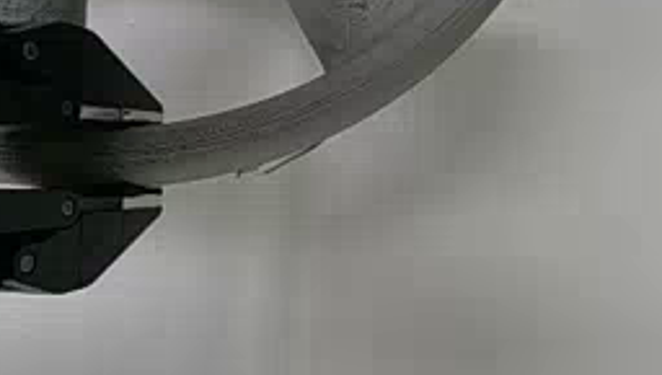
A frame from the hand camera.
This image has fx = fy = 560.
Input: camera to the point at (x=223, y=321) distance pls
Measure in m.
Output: 0.296
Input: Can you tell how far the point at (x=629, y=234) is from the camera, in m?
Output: 0.325
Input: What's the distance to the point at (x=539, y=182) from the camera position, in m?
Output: 0.318
